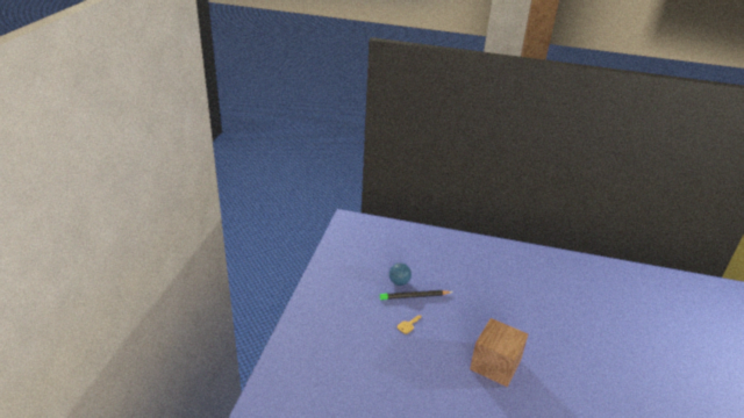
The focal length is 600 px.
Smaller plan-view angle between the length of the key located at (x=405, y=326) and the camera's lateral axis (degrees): 45°
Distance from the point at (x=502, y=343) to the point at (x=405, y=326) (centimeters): 17.9 cm
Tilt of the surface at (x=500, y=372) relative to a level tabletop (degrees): 90°
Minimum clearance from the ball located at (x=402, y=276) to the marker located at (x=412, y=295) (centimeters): 1.7 cm
